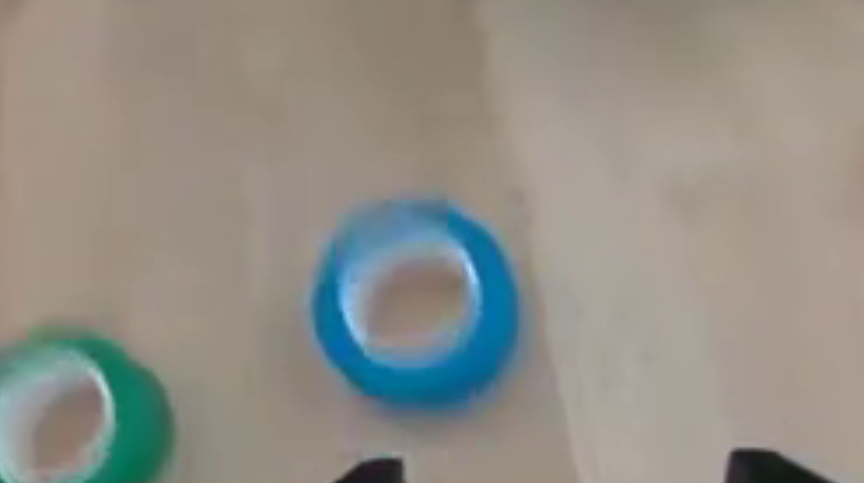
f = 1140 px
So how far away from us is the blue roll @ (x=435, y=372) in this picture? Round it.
34 centimetres
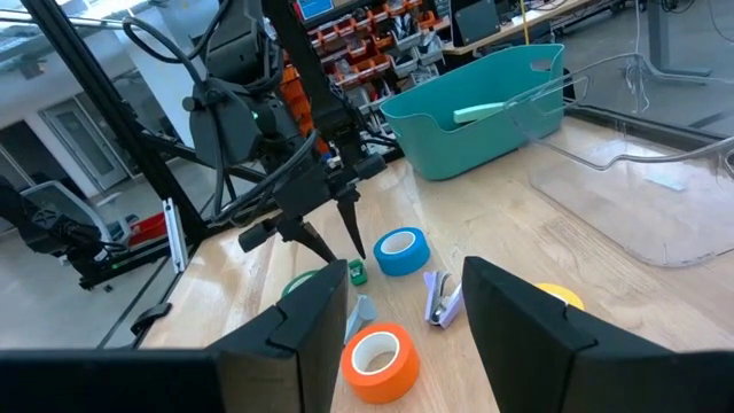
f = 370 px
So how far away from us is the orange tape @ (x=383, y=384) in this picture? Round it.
28 centimetres
